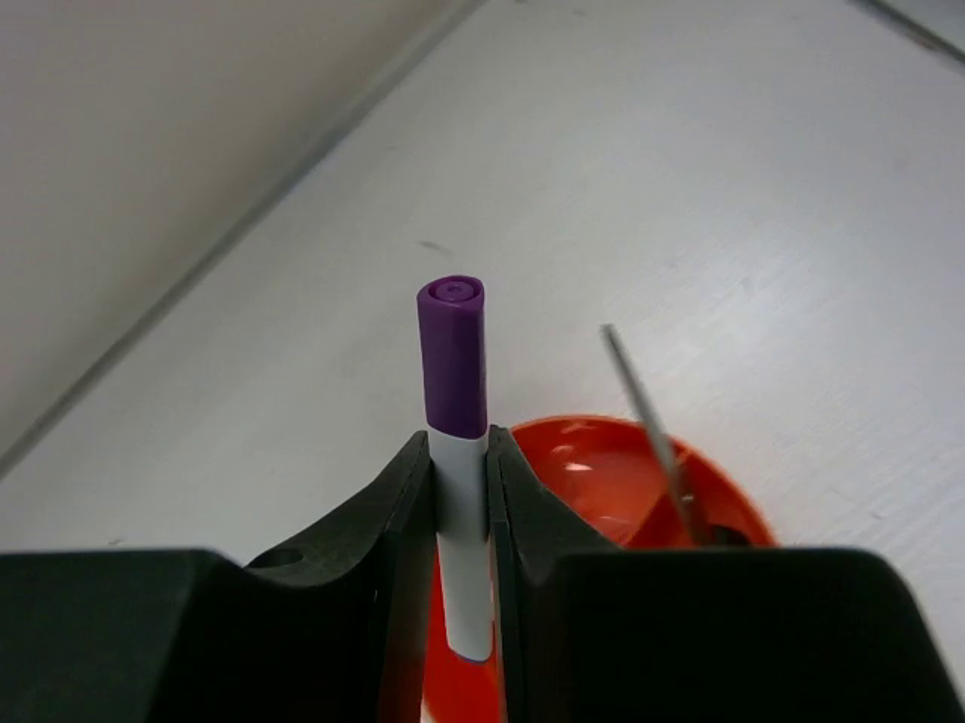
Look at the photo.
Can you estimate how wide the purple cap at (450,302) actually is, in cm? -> about 1.1 cm
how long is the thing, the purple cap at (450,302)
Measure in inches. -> about 1.2 in
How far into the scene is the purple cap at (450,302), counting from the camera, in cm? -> about 10.5 cm
